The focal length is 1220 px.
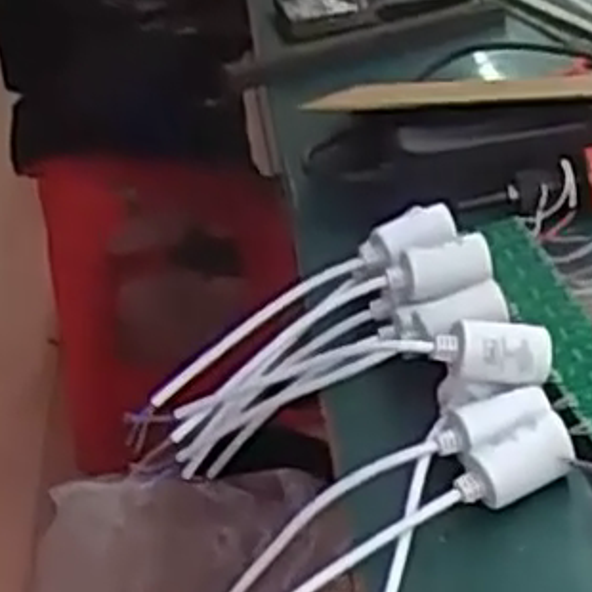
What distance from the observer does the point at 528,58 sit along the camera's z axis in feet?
3.281

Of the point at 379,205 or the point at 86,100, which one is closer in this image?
the point at 379,205

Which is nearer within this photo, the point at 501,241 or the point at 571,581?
the point at 571,581

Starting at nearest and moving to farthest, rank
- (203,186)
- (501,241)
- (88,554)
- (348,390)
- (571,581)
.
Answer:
(571,581) → (348,390) → (501,241) → (88,554) → (203,186)

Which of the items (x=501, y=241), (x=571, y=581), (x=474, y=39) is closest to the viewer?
(x=571, y=581)

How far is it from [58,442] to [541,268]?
164.8 cm

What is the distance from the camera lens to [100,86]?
5.855 feet

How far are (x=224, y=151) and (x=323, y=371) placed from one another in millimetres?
1143

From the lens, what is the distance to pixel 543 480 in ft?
1.767

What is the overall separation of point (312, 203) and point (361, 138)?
84 millimetres

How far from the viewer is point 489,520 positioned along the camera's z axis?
538 mm

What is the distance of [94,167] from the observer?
71.54 inches

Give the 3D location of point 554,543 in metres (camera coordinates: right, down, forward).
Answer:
(0.114, 0.109, 0.528)

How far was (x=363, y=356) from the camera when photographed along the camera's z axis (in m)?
0.627

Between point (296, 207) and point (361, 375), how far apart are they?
0.603 feet

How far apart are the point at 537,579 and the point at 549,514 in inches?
1.57

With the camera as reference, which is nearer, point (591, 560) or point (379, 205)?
point (591, 560)

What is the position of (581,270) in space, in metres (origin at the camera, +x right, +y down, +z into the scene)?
(0.161, -0.015, 0.682)

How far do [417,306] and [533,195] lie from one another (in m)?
0.172

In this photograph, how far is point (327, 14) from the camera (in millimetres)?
1141

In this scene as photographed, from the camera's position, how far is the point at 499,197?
2.507 ft

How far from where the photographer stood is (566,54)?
99.1 centimetres

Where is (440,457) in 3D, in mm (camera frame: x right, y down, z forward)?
(67, 75, 560)
